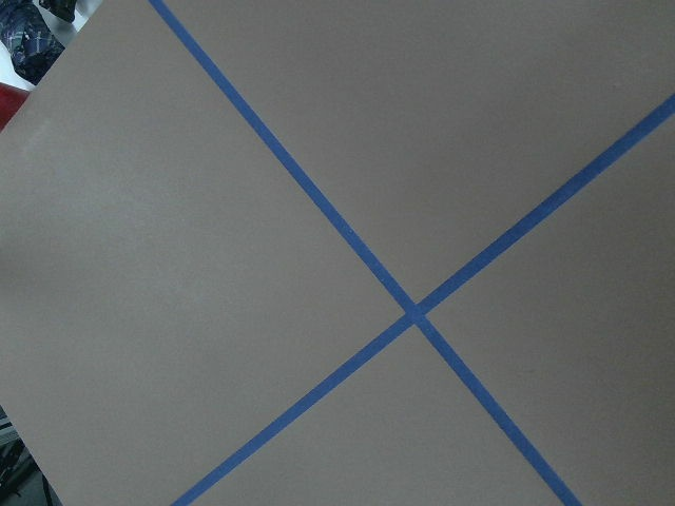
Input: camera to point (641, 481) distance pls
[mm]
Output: Approximately 329 mm
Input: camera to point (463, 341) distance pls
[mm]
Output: Approximately 362 mm
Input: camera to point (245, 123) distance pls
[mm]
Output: Approximately 410 mm
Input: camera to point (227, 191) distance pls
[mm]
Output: Approximately 418 mm
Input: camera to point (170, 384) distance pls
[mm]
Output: Approximately 441 mm
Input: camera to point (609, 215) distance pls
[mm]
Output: Approximately 330 mm
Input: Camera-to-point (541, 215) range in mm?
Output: Approximately 343 mm
